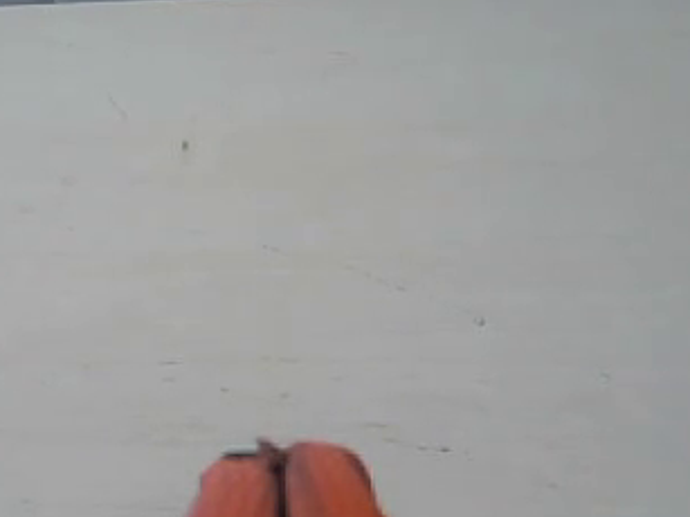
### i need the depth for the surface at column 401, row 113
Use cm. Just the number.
54.2

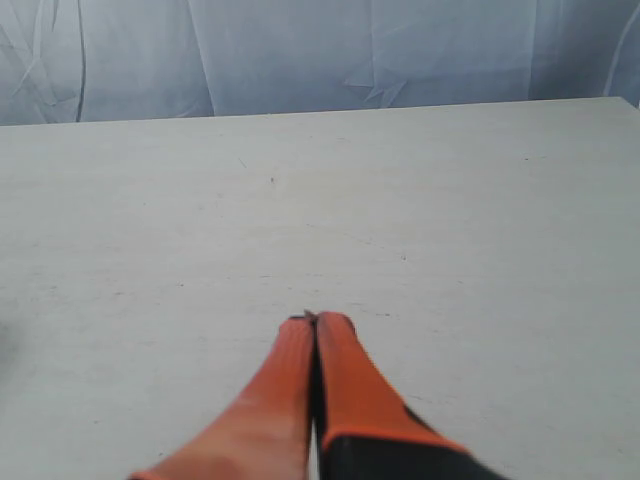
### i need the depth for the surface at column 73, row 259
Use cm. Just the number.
43.4

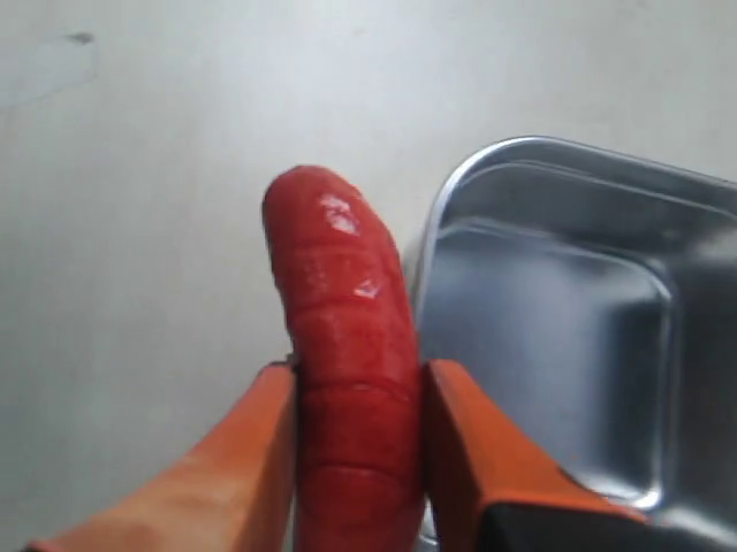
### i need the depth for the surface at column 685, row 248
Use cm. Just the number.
23.1

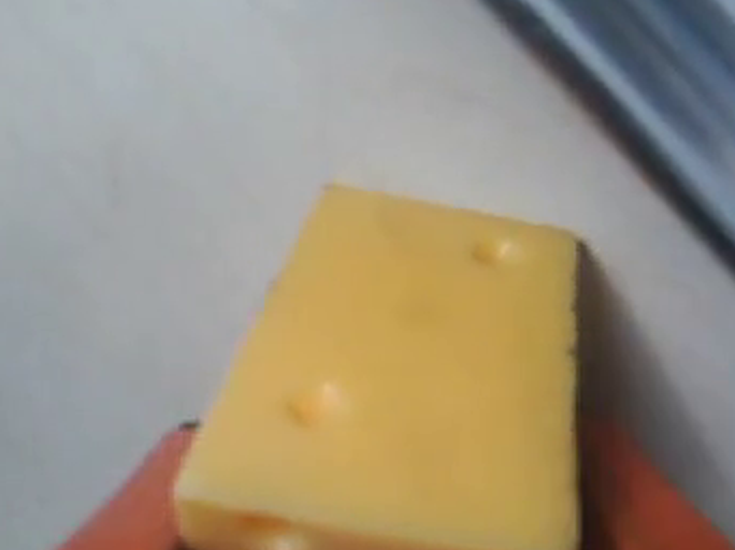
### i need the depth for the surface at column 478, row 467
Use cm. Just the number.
9.2

